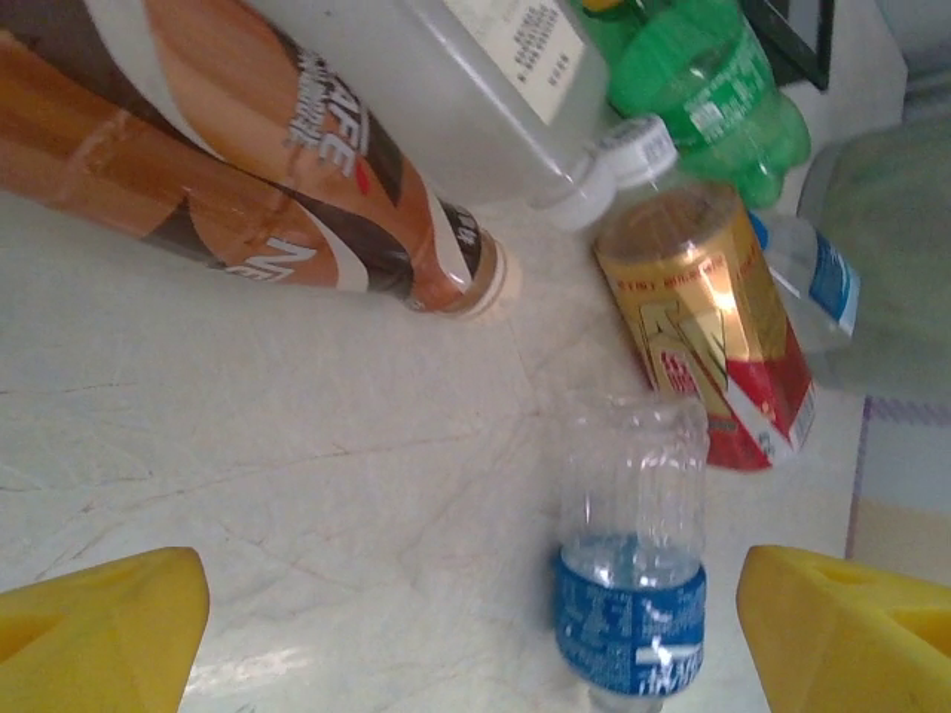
Centring the bottle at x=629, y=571 horizontally in the photo means moving it to the left.
The gripper lines up with the blue label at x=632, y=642 by moving to the right.
